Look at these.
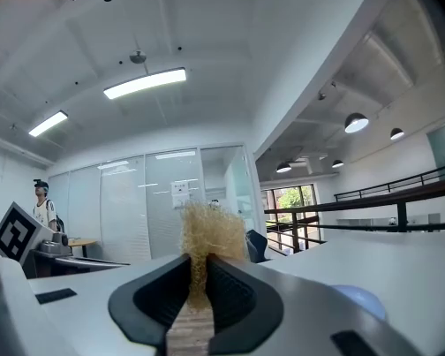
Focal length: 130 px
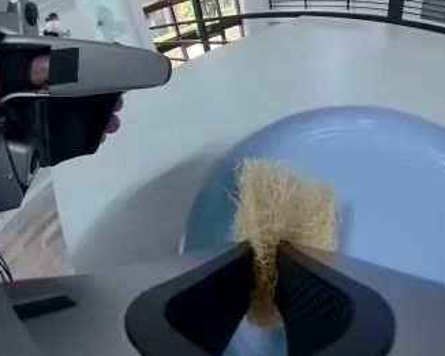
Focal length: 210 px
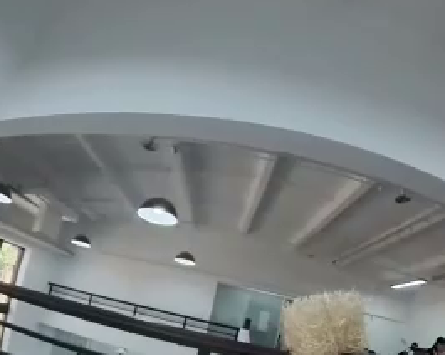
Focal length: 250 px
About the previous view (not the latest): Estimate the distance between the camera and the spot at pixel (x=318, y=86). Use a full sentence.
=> The photo places the spot at pixel (x=318, y=86) at a depth of 0.28 m.
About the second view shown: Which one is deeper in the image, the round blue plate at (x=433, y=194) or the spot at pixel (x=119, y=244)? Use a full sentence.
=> Out of the spot at pixel (x=119, y=244) and the round blue plate at (x=433, y=194), the one further from the camera is the spot at pixel (x=119, y=244).
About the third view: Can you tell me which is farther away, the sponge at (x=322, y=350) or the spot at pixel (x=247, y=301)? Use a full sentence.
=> For the sponge at (x=322, y=350) versus the spot at pixel (x=247, y=301), the deeper object is the spot at pixel (x=247, y=301).
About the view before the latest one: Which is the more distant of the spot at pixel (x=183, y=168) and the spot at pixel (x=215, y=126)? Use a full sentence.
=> Comparing how far the spot at pixel (x=183, y=168) and the spot at pixel (x=215, y=126) are from the camera, the farther is the spot at pixel (x=215, y=126).
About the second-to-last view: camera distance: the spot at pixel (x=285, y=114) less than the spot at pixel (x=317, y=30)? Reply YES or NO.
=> YES.
